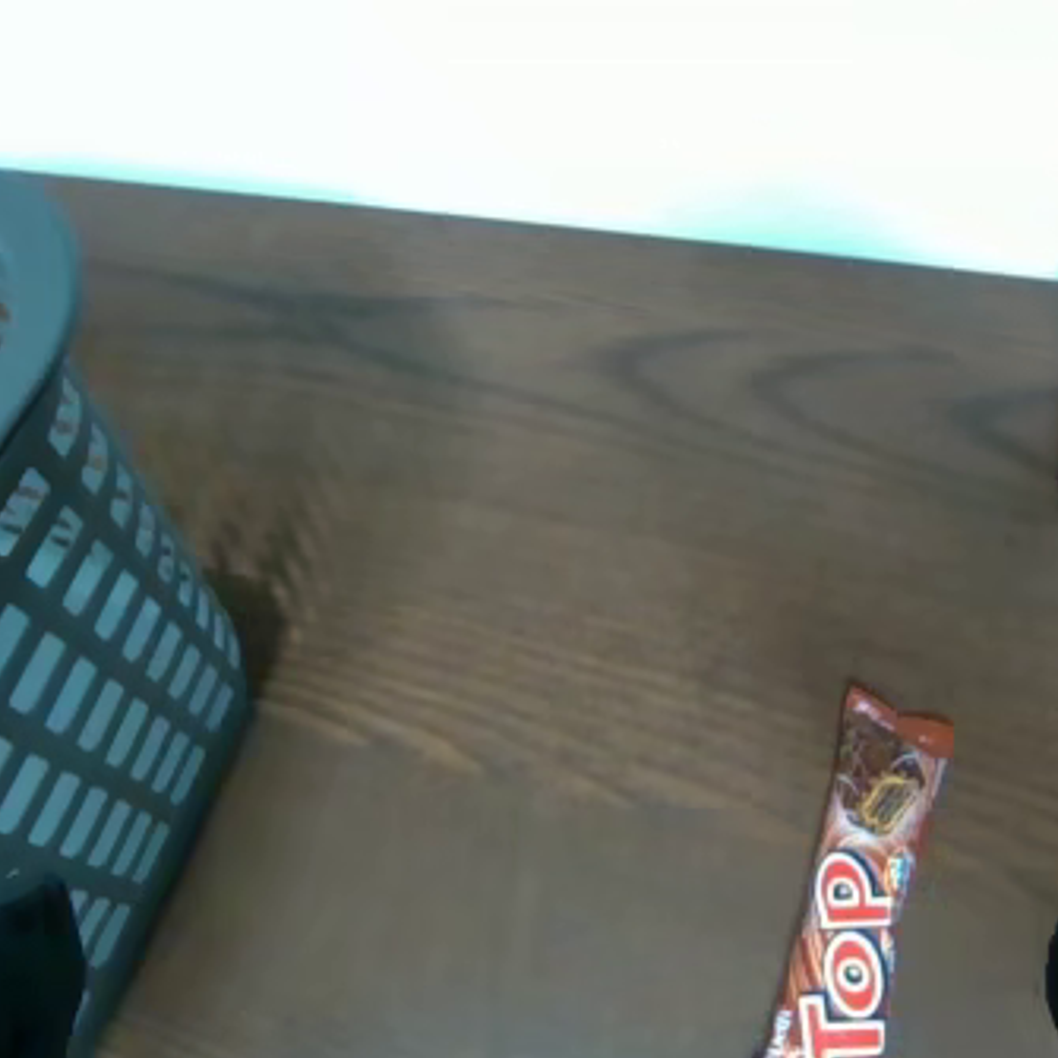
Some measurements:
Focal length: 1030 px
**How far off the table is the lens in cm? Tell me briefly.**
The camera is 48.0cm above the table.

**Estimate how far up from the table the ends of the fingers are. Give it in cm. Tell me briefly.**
The tool tip's height over the table is 38.1cm.

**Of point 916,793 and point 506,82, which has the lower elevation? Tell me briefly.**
The one that's lower is point 916,793.

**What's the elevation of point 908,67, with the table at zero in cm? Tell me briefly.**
Relative to the table, the height of point 908,67 is 12.4cm.

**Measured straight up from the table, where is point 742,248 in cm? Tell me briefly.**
Relative to the table, the height of point 742,248 is 0.0cm.

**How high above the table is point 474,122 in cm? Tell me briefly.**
Point 474,122 is 6.9cm above the table.

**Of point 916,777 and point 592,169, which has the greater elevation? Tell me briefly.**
The one that's higher is point 592,169.

